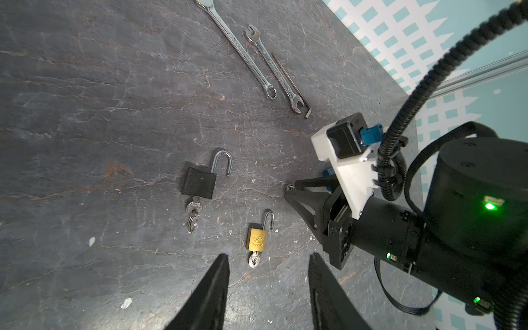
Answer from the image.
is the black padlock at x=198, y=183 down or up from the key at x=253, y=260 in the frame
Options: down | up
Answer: up
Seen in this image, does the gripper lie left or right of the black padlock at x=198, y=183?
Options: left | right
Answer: right
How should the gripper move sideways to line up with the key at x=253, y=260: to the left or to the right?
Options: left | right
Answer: left
